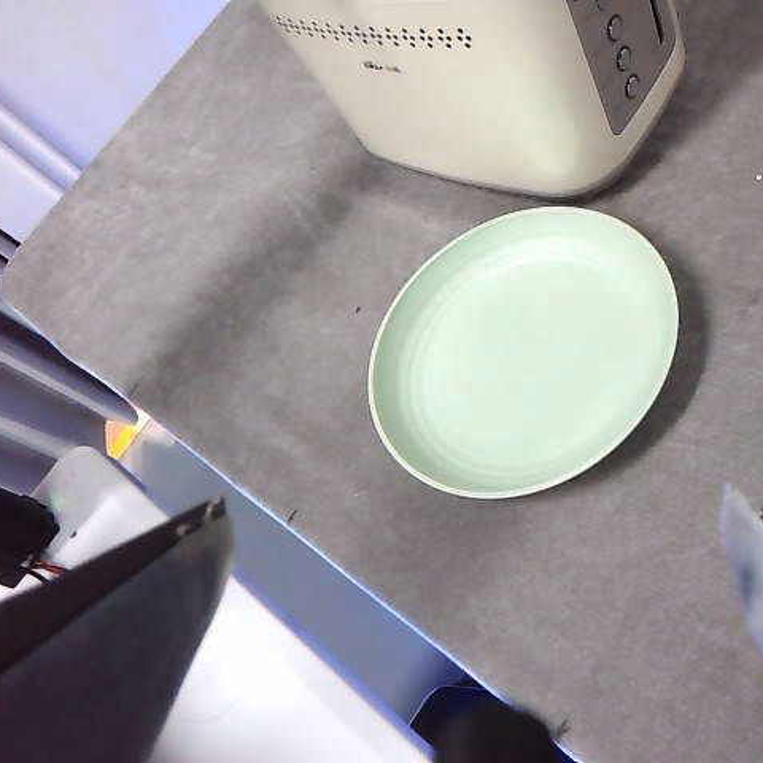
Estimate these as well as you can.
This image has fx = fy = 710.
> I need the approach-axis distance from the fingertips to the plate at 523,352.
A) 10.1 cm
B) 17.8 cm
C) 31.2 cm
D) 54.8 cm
C) 31.2 cm
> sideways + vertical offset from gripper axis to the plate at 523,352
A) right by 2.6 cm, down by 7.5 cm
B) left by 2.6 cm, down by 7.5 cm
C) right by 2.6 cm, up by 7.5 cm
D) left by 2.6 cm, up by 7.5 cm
A) right by 2.6 cm, down by 7.5 cm
